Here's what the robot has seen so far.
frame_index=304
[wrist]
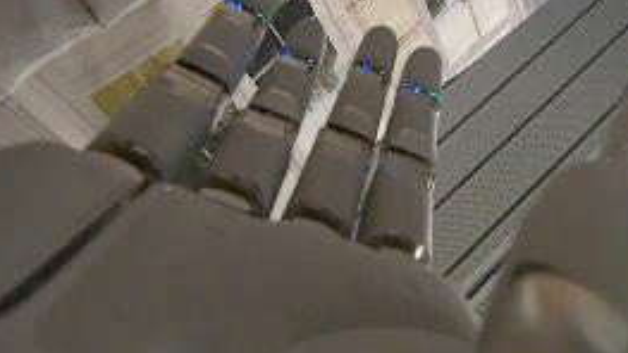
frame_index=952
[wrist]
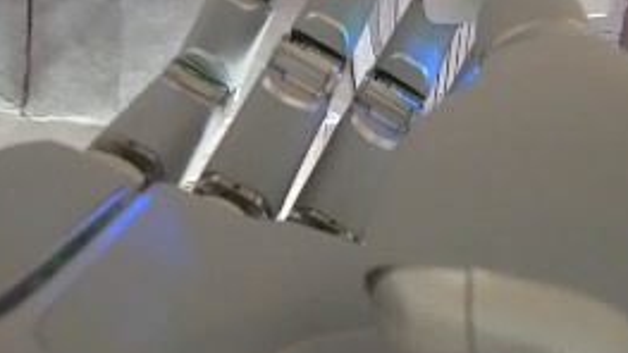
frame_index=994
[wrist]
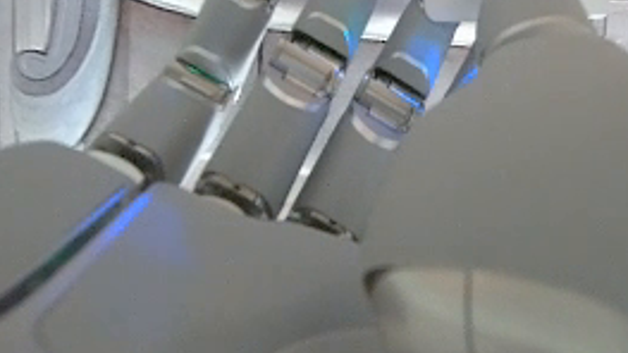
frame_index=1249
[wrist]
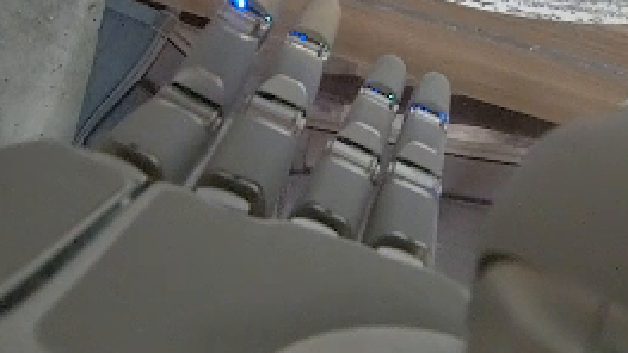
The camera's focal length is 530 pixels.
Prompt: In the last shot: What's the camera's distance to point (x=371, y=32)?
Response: Somewhere near 47.8 cm.

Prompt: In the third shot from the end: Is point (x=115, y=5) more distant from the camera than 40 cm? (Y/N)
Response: Y

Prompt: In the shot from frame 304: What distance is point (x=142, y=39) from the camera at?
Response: I'd say 74.7 cm.

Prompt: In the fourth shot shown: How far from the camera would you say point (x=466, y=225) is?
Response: About 61.4 cm.

